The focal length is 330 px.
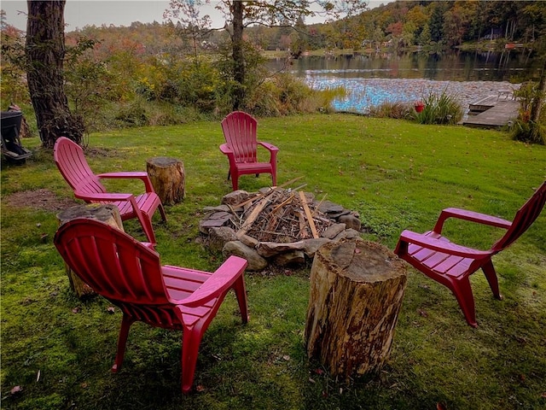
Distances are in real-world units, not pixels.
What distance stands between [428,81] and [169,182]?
16.7 m

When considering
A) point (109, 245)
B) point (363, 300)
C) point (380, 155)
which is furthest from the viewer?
point (380, 155)

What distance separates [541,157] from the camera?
6.16 metres

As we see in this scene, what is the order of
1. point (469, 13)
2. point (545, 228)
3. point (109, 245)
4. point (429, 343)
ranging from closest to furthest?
point (109, 245) → point (429, 343) → point (545, 228) → point (469, 13)

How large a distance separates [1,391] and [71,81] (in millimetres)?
4460

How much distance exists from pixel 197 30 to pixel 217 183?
6760mm

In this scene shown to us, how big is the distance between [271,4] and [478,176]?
22.9 ft

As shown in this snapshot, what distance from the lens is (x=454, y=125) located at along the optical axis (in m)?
9.40

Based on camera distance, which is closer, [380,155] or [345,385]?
[345,385]

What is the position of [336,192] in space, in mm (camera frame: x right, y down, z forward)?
(837, -163, 4359)

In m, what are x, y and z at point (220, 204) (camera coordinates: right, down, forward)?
(-0.61, 0.00, 3.82)

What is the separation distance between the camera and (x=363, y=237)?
327 centimetres

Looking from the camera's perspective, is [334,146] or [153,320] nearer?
[153,320]

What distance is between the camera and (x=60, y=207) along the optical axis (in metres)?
3.67

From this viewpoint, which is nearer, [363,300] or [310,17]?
[363,300]

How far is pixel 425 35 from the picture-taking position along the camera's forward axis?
42469 mm

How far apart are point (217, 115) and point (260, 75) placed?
1.71 metres

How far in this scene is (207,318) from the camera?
166cm

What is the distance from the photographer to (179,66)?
31.1ft

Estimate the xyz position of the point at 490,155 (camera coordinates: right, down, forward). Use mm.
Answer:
(4181, -957, 6352)

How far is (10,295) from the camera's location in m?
2.34

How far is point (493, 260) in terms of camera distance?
10.0 ft

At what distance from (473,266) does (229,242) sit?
1.80 metres
